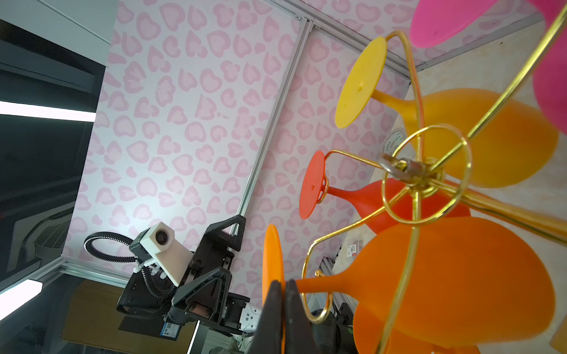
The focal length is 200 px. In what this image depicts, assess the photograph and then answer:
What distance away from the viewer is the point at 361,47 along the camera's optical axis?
0.681m

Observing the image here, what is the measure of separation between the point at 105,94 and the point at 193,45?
1.048ft

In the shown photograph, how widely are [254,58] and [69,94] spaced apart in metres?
2.787

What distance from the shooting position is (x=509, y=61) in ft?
1.321

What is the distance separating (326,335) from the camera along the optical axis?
47.3cm

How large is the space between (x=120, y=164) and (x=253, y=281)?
640mm

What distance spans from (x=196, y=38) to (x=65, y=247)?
0.828 metres

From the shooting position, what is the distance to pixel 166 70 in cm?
65.0

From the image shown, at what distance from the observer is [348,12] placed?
0.599 metres

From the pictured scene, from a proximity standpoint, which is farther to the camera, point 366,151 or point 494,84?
point 366,151

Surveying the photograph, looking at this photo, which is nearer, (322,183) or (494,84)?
(322,183)

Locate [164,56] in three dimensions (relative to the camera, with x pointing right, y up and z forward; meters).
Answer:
(-0.384, 0.364, 0.641)

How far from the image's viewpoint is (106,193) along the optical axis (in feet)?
2.272

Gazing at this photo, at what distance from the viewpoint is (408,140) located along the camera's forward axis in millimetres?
134

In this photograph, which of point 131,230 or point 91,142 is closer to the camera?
point 91,142

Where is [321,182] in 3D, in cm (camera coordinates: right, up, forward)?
(3.8, -0.5, 20.3)

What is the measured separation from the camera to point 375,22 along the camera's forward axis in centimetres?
59.2

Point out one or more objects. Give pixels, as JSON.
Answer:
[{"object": "gold curl", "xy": [318, 295]}]
